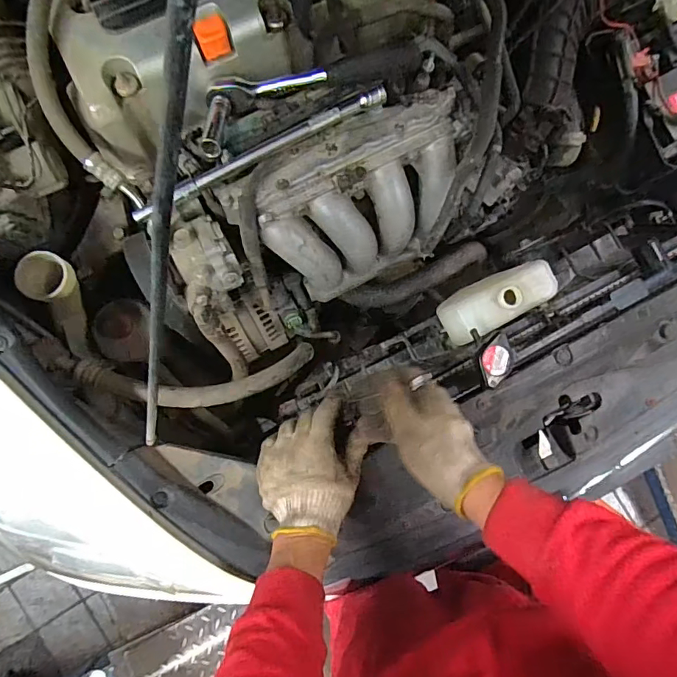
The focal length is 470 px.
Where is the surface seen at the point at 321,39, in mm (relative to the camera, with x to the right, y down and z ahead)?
(-20, -349, 557)

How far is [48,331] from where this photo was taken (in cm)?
61.6

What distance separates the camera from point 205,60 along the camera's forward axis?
53.7 centimetres

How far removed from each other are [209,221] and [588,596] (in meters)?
0.527

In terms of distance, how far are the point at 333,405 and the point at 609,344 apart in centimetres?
38.2

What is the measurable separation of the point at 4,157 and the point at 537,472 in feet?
2.568

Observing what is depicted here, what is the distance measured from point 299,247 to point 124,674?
1.239 meters

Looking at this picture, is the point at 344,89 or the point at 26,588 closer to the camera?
the point at 344,89

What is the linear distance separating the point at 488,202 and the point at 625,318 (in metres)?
0.243

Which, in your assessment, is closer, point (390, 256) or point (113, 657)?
point (390, 256)

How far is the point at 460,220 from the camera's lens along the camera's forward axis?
0.646 m

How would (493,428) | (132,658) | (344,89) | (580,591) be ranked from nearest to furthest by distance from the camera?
1. (580,591)
2. (344,89)
3. (493,428)
4. (132,658)

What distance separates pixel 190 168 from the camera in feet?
1.771

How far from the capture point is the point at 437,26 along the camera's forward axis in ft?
1.983

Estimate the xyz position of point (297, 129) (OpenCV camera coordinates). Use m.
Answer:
(-0.046, -0.235, 0.534)

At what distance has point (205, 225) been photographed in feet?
1.872

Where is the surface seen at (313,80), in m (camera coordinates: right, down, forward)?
(-0.029, -0.294, 0.544)

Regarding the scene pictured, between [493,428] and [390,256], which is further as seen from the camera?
[390,256]

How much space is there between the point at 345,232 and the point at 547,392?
342 millimetres

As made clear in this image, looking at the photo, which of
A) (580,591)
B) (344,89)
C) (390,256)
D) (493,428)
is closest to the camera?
(580,591)

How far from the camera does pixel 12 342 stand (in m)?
0.474

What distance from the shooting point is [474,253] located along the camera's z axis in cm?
88.6

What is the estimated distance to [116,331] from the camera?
0.604 meters
